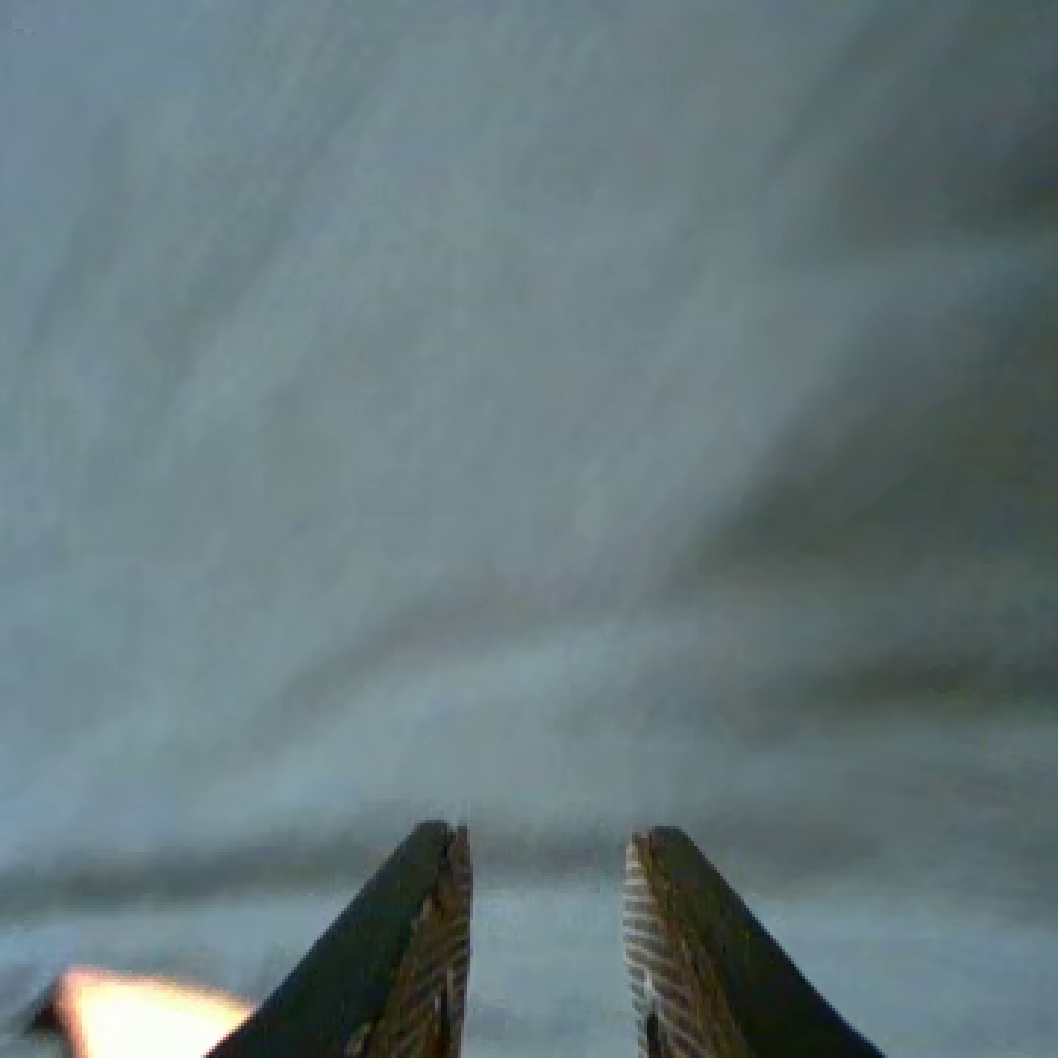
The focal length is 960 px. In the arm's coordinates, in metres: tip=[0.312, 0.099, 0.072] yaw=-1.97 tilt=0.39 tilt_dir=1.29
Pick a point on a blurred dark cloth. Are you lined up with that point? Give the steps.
Blurred dark cloth: at (583, 442)
Where the gripper would land: (731, 526)
Gap right in the picture ~ -0.027 m
Gap up in the picture ~ 0.010 m
Picture right, in the arm's axes = (cos(yaw), sin(yaw)) = (cos(-1.97), sin(-1.97)) = (-0.389, -0.921)
Picture up, in the arm's axes = (-sin(yaw), cos(yaw)) = (0.921, -0.389)
Move = gap right * picture right + gap up * picture up = -0.027 * (-0.389, -0.921) + 0.010 * (0.921, -0.389) = (0.020, 0.021) m
Goal = tip + move = (0.312, 0.099) + (0.020, 0.021) = (0.332, 0.120) m
Distance to move = sqrt(0.020**2 + 0.021**2) = 0.029 m
Lined up (within 0.02 m)? 0.029 >= 0.02, so no
